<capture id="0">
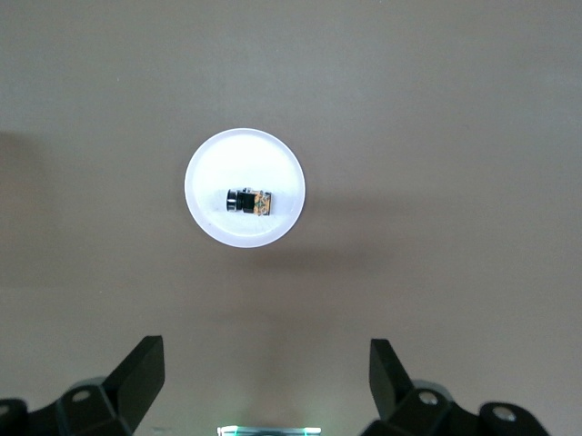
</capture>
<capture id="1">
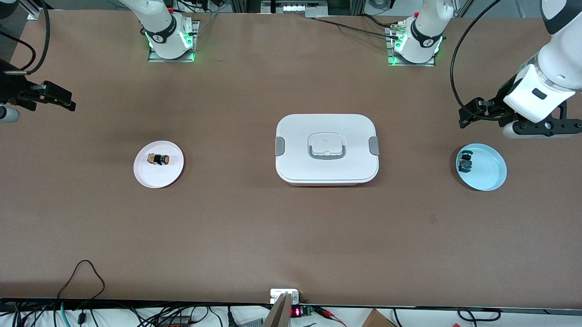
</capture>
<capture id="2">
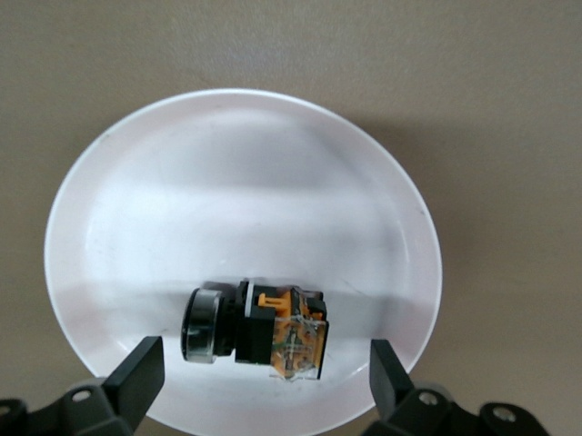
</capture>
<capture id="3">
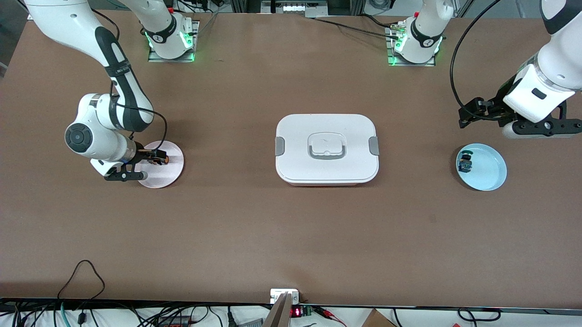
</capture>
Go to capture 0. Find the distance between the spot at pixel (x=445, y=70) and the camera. Approx. 51.6 centimeters.
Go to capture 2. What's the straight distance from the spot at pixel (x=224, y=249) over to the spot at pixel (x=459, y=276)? Approx. 12.2 centimeters.
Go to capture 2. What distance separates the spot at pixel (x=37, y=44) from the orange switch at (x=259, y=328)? Approx. 15.9 centimeters.
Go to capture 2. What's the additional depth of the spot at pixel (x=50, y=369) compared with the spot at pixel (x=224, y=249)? Approx. 3.0 centimeters.
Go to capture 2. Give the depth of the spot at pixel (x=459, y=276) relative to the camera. Approx. 18.2 centimeters.
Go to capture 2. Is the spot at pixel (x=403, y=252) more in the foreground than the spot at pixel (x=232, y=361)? Yes.
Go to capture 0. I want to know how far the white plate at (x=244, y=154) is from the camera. Approx. 54.5 centimeters.
